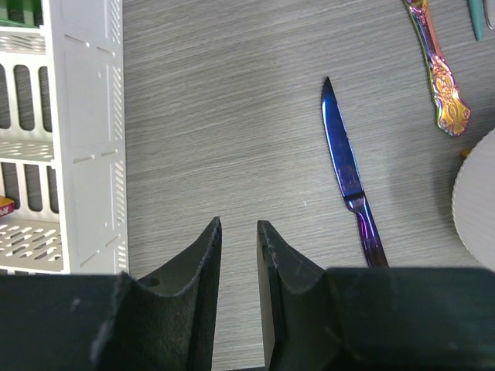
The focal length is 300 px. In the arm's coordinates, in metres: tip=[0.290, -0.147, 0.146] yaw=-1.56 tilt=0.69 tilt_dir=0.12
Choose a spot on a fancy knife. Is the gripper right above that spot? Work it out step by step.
Fancy knife: pixel (452, 114)
Going straight down, the gripper lands at: (255, 179)
Error right in the picture: about 0.163 m
Error up in the picture: about 0.059 m
Picture right, in the arm's axes = (cos(yaw), sin(yaw)) = (cos(-1.56), sin(-1.56)) = (0.011, -1.000)
Picture up, in the arm's axes = (-sin(yaw), cos(yaw)) = (1.000, 0.011)
Move = error right * picture right + error up * picture up = 0.163 * (0.011, -1.000) + 0.059 * (1.000, 0.011) = (0.061, -0.162) m
Goal = tip + move = (0.290, -0.147) + (0.061, -0.162) = (0.351, -0.309) m
Distance to move = sqrt(0.061^2 + (-0.162)^2) = 0.173 m
Lined up (within 0.02 m)? 0.173 >= 0.02, so no
